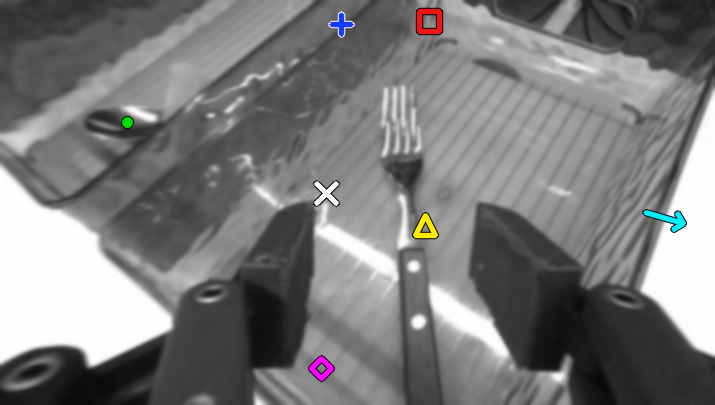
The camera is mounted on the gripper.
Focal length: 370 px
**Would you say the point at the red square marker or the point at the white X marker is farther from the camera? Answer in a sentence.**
That would be the point at the red square marker.

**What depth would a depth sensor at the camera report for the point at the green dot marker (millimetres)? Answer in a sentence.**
It's 232 mm away.

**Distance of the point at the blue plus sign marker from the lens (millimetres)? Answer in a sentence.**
It's roughly 191 mm from the lens.

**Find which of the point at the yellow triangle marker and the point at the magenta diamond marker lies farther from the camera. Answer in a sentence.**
The point at the yellow triangle marker is further away.

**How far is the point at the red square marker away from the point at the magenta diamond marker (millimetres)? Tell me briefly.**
About 237 mm.

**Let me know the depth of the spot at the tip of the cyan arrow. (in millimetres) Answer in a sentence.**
It's 192 mm away.

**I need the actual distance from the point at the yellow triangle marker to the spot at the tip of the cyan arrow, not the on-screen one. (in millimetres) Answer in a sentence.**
They're about 135 mm apart.

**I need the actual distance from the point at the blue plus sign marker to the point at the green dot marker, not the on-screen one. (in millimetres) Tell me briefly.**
Around 150 mm, point to point.

